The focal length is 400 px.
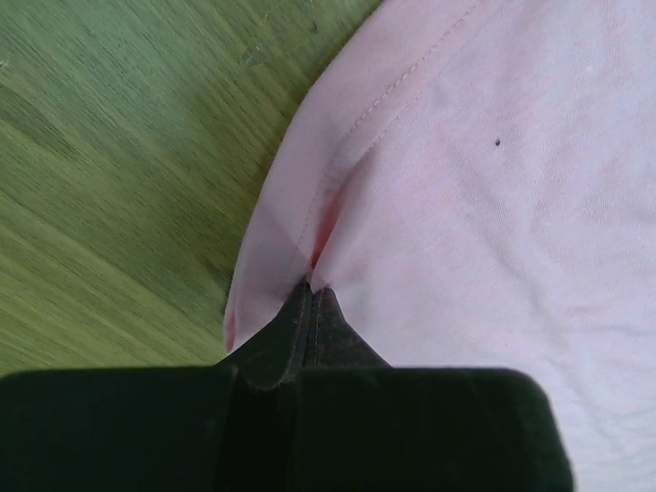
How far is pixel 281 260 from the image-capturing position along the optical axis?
0.14 meters

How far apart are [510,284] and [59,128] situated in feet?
0.54

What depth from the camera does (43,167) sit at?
0.11 m

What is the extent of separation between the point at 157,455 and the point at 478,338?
0.17m

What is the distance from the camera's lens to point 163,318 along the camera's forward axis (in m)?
0.15

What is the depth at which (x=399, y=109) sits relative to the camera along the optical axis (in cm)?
11.9

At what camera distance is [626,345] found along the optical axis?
198 mm

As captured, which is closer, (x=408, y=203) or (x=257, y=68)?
(x=257, y=68)

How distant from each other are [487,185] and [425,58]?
48mm

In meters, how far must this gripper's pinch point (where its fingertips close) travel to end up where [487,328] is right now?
0.08

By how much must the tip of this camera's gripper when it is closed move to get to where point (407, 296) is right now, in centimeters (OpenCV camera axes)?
(3.6, 0.2, 1.0)

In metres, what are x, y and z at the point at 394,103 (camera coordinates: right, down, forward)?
(0.019, -0.044, 0.118)

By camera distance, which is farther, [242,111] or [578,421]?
[578,421]

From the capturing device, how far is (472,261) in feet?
0.51

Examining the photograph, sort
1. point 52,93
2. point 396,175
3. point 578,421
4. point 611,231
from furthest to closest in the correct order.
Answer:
point 578,421 → point 611,231 → point 396,175 → point 52,93

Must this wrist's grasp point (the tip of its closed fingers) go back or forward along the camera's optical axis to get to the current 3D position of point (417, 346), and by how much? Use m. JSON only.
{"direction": "forward", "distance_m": 0.028}

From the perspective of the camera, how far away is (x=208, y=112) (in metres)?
0.11

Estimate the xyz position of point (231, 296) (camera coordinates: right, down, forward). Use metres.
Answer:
(-0.036, 0.016, 0.147)

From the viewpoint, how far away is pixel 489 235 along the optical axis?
0.487 feet

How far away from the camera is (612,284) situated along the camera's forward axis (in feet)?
0.57

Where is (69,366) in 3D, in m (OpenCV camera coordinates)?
(-0.101, 0.044, 0.153)

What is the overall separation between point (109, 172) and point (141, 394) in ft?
0.34

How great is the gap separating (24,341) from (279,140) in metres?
0.12

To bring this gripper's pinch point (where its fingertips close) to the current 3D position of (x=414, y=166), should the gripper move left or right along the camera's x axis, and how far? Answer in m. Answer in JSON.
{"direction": "right", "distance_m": 0.033}

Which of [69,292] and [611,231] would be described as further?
[611,231]

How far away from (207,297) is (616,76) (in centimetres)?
15.4

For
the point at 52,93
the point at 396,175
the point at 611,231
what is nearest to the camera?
the point at 52,93
